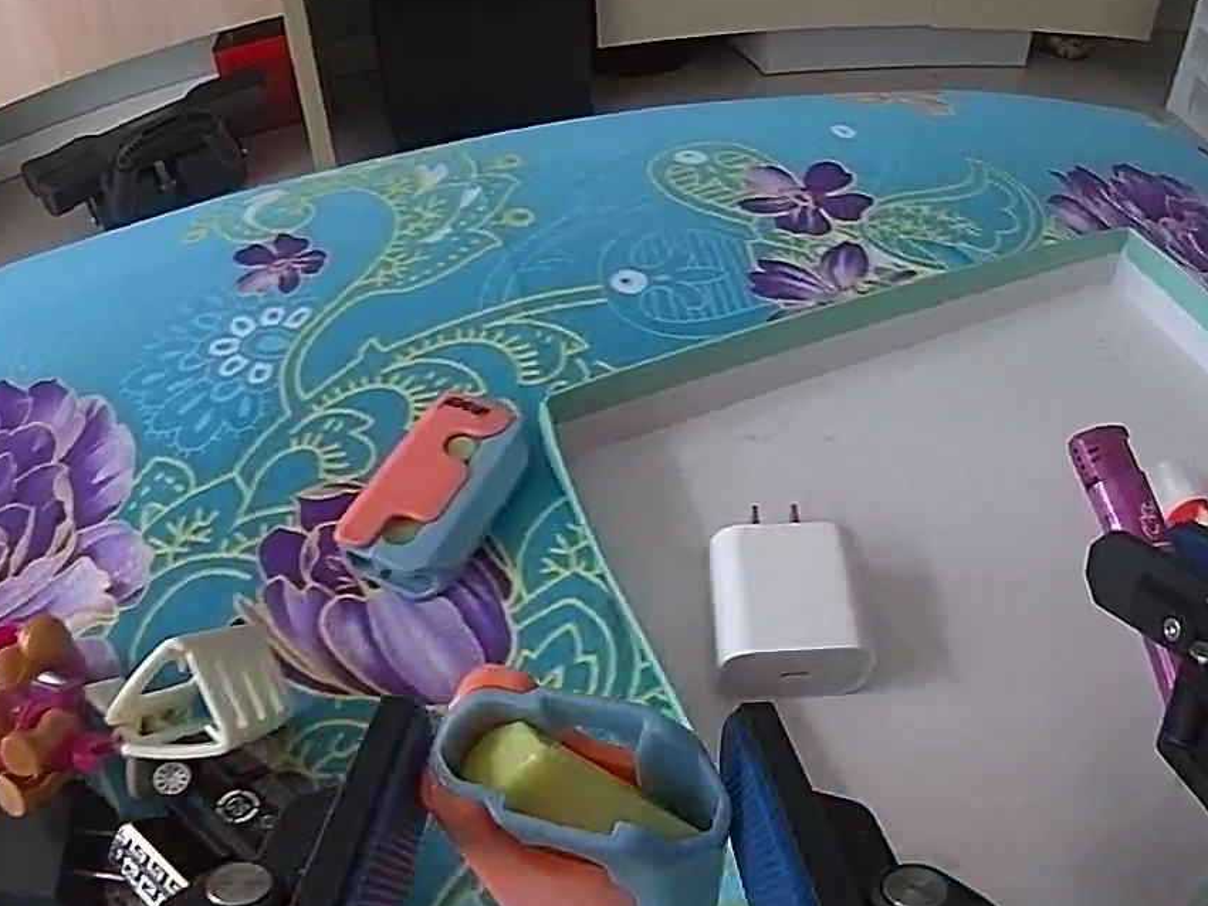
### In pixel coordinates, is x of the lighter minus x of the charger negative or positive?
positive

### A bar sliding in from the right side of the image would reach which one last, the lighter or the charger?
the charger

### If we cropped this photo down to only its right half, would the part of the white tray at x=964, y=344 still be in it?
yes

